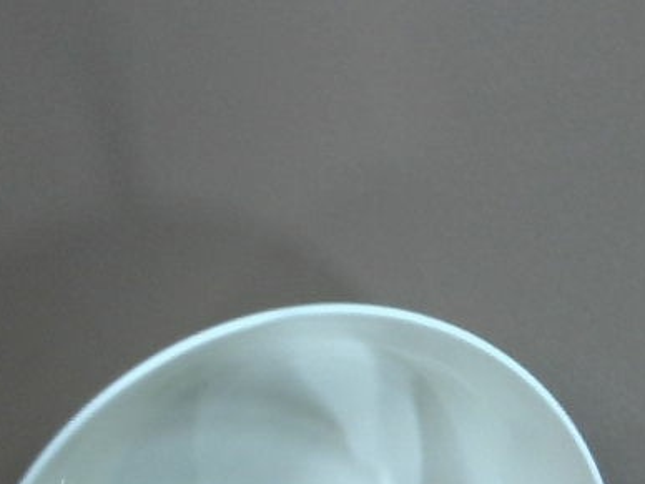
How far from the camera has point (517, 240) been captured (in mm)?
193

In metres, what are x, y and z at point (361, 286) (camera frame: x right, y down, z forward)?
(0.009, 0.011, 0.186)

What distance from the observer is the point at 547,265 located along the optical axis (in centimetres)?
19.4

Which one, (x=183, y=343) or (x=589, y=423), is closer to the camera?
(x=183, y=343)

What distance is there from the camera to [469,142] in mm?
189

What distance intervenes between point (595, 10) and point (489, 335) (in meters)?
0.088

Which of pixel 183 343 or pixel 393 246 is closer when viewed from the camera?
pixel 183 343

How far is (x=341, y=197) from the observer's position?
0.604 ft

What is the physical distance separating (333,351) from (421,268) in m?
0.032

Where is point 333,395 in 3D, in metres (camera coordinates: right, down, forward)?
(0.003, 0.035, 0.176)

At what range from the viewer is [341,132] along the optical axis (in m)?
0.184

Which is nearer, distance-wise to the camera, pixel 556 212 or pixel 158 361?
pixel 158 361

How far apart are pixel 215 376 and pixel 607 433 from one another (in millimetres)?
105

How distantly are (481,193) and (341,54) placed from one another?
48 mm

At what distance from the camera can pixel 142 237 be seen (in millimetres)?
177

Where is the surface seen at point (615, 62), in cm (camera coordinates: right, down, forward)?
(7.6, -4.7, 19.5)

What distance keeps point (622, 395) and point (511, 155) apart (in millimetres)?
71

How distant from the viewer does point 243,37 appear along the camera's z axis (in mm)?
179

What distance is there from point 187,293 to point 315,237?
3.2 cm

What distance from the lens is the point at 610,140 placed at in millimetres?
196

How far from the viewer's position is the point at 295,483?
0.178 metres
